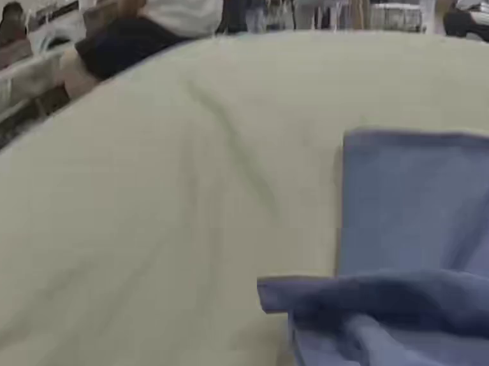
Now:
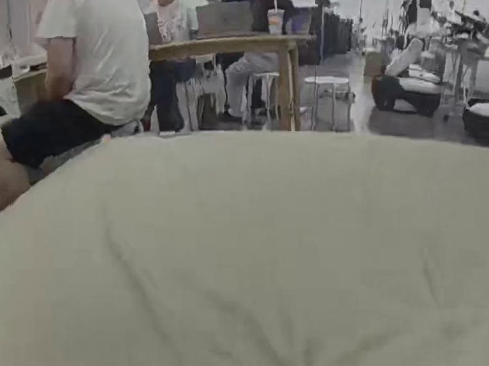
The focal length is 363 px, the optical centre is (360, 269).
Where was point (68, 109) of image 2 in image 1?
[141, 23]
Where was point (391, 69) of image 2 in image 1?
[462, 3]
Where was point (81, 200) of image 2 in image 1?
[160, 78]
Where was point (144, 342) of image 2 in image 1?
[222, 142]
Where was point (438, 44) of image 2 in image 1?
out of view
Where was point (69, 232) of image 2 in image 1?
[149, 95]
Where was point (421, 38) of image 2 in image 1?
out of view
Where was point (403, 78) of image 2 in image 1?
[475, 12]
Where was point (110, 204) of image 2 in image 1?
[190, 76]
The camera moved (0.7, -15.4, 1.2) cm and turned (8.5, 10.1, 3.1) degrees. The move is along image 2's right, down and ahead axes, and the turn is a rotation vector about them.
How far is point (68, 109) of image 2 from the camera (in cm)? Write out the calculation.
In image 1: (141, 23)
Lens distortion: too large to triangulate
Estimated depth ≈ 93.4 cm
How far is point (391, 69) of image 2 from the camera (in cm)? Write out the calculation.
In image 1: (462, 3)
Lens distortion: too large to triangulate
Estimated depth ≈ 333.0 cm
